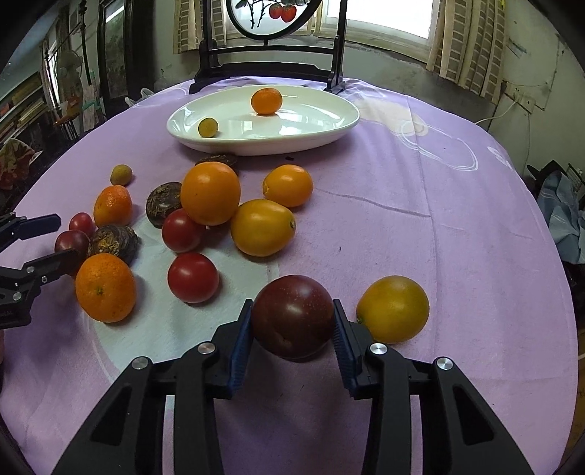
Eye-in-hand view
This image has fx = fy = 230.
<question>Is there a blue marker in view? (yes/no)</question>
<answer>no</answer>
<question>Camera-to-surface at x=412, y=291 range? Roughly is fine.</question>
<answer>about 10 cm</answer>
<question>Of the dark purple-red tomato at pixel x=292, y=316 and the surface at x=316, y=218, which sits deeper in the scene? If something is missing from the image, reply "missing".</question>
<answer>the surface at x=316, y=218</answer>
